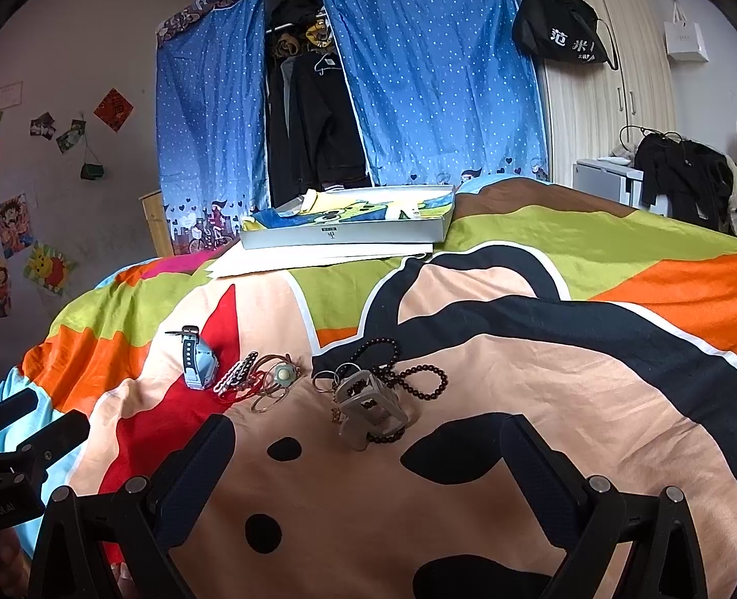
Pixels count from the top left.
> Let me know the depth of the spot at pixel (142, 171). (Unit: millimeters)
1966
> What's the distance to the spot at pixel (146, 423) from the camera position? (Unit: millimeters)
252
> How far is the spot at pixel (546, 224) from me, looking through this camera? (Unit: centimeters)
41.6
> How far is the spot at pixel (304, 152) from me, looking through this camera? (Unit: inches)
43.2
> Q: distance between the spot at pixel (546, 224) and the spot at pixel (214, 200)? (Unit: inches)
51.0
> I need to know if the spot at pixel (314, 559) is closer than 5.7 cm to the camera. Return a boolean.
False
